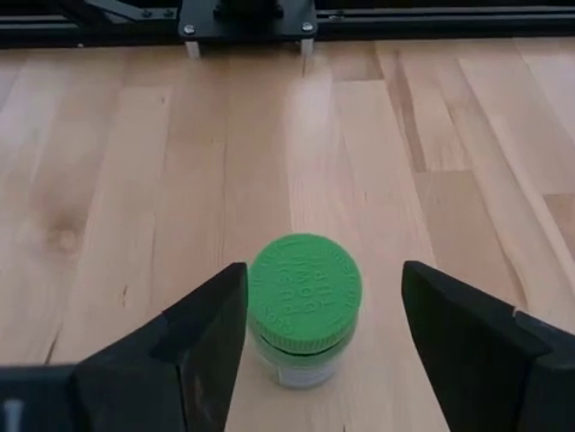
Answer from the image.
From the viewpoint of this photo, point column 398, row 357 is 8.8 in away.
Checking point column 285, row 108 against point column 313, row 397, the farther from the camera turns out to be point column 285, row 108.
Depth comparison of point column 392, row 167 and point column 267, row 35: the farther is point column 267, row 35.
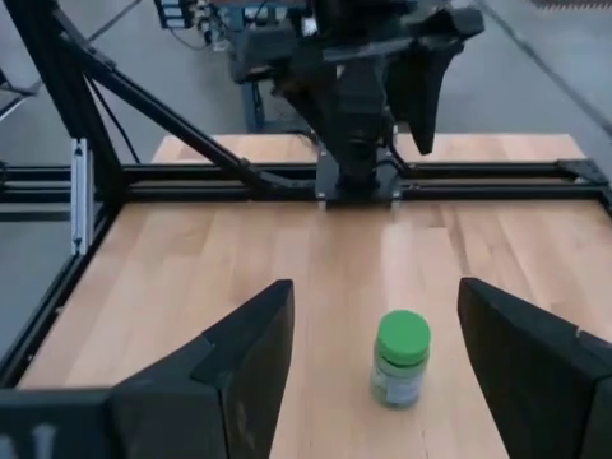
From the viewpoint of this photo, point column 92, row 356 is 18.0 in away.
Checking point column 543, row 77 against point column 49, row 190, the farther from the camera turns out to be point column 543, row 77.
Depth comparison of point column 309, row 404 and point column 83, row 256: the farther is point column 83, row 256.
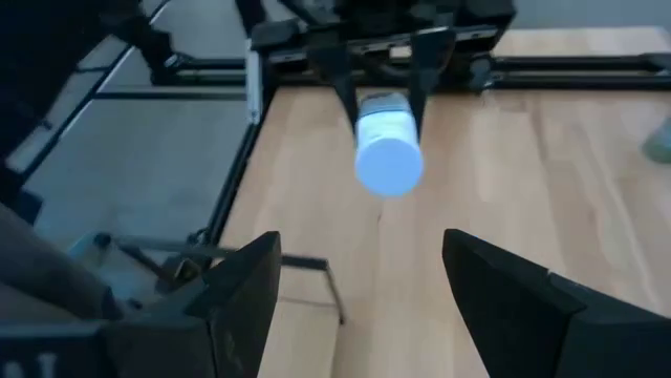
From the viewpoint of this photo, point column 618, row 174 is 19.5 in away.
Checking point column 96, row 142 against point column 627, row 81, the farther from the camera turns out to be point column 96, row 142.
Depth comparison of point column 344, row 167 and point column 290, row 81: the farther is point column 290, row 81.
